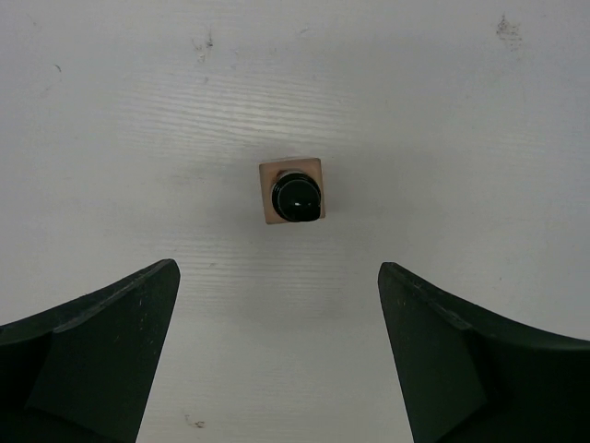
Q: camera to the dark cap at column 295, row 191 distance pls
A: ~14.9 centimeters
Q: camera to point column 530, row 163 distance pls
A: ~25.0 centimeters
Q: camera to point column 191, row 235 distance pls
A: ~24.6 centimeters
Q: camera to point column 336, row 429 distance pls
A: ~28.4 centimeters
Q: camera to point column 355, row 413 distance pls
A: ~28.2 centimeters
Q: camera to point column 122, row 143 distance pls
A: ~23.2 centimeters
